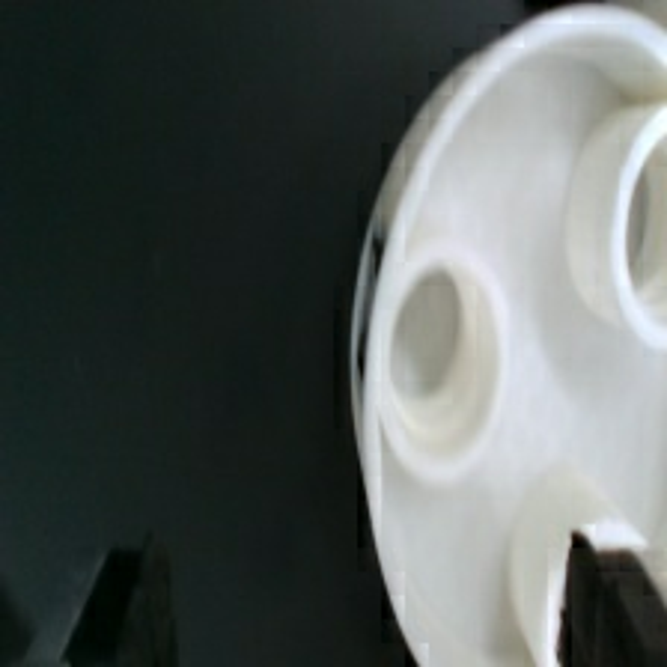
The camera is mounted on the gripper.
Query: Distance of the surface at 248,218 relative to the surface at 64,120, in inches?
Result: The distance is about 2.0 in.
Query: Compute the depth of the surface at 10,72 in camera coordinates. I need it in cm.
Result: Maybe 12.6 cm.
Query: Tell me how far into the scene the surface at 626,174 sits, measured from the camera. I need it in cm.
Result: Close to 11.7 cm.
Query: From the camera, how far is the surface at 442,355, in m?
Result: Maybe 0.135 m.
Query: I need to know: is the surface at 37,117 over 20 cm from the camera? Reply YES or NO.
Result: NO
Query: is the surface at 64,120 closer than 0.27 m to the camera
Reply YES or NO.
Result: YES
